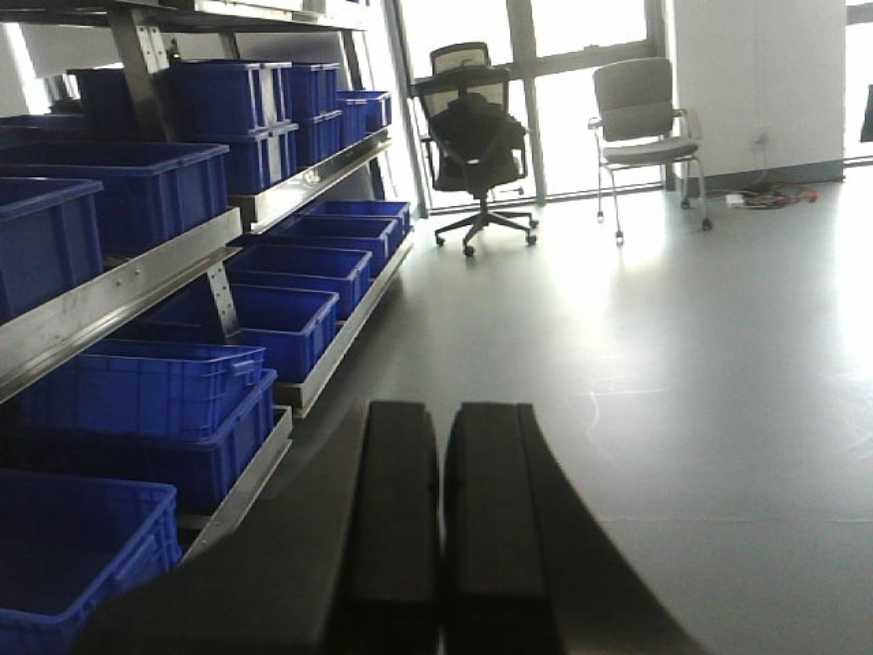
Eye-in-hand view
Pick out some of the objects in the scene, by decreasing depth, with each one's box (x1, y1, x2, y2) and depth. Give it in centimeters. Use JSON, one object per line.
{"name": "gray chair", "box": [588, 57, 712, 244], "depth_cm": 379.2}
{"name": "black office chair", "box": [416, 66, 537, 257], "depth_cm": 352.3}
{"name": "blue plastic crate", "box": [299, 199, 411, 233], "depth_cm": 325.5}
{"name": "blue plastic crate", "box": [337, 90, 391, 132], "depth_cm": 300.0}
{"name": "blue plastic crate", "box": [277, 214, 404, 258], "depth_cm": 294.8}
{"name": "blue plastic crate", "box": [338, 98, 368, 147], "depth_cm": 259.4}
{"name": "blue plastic crate", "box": [226, 244, 371, 321], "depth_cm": 256.7}
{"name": "blue plastic crate", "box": [297, 111, 342, 169], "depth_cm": 220.0}
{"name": "blue plastic crate", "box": [143, 285, 338, 383], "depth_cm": 216.3}
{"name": "blue plastic crate", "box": [282, 61, 340, 121], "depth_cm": 206.9}
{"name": "blue plastic crate", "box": [198, 121, 299, 195], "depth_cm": 173.7}
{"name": "blue plastic crate", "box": [68, 68, 139, 139], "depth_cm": 166.5}
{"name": "blue plastic crate", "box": [169, 60, 292, 141], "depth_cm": 164.8}
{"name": "blue plastic crate", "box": [7, 370, 277, 513], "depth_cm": 136.2}
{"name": "blue plastic crate", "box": [20, 340, 265, 439], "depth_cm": 136.0}
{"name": "blue plastic crate", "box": [0, 469, 181, 655], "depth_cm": 127.6}
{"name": "blue plastic crate", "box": [0, 142, 229, 255], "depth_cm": 125.2}
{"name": "blue plastic crate", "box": [0, 177, 102, 323], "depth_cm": 98.8}

